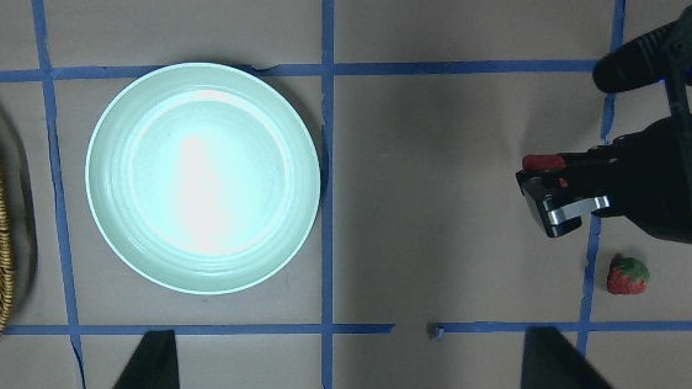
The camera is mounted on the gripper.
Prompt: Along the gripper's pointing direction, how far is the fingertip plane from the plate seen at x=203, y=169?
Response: 340 millimetres

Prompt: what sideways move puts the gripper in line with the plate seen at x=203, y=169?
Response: left: 109 millimetres

